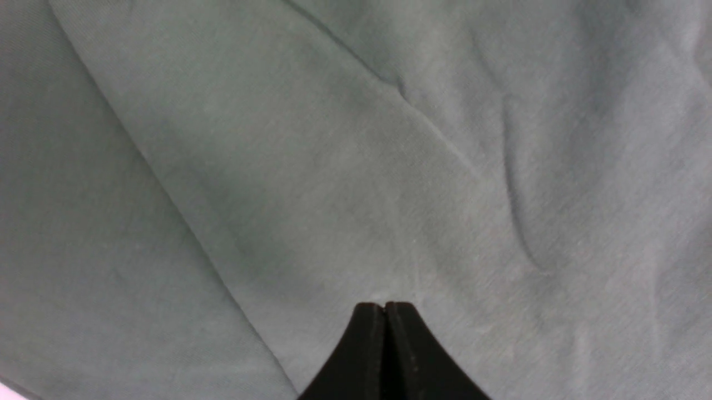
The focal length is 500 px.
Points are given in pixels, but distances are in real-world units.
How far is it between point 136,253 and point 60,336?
0.04 metres

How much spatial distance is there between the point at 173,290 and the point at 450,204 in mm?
90

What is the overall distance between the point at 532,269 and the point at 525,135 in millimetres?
38

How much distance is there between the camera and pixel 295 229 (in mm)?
151

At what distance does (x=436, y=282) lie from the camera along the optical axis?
14.9cm

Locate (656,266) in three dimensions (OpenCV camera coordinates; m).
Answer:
(0.080, 0.016, 0.141)

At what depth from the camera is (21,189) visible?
0.16 meters

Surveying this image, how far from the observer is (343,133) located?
145 mm

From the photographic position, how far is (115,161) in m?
0.15

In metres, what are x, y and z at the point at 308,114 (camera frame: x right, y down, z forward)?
(-0.017, -0.027, 0.145)

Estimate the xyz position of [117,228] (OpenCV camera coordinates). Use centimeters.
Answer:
(-7.8, 0.6, 15.8)

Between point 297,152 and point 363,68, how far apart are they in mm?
31

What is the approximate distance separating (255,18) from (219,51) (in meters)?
0.01

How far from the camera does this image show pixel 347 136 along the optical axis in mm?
145

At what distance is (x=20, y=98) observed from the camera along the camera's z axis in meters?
0.15

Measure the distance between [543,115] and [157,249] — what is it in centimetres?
12.1

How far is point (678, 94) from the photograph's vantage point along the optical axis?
13.2 centimetres

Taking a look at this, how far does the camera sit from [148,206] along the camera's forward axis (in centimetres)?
15.5
